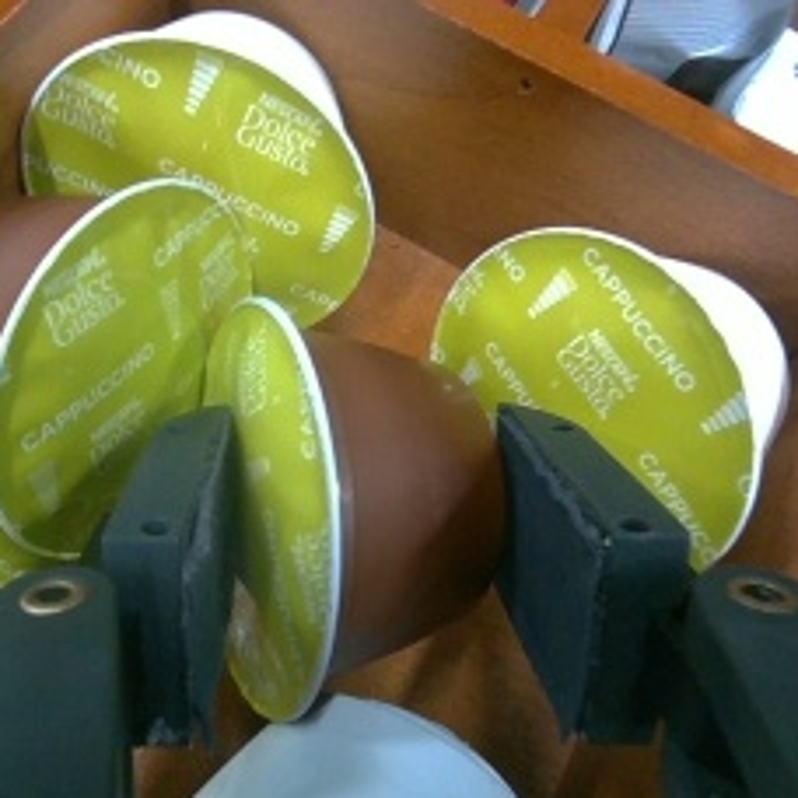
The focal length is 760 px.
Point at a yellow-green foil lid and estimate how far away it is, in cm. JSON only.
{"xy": [575, 337], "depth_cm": 10.3}
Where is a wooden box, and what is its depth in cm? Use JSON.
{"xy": [516, 134], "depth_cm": 11.4}
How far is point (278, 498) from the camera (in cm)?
7.9
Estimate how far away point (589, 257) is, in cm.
9.9
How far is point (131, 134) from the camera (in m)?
0.105
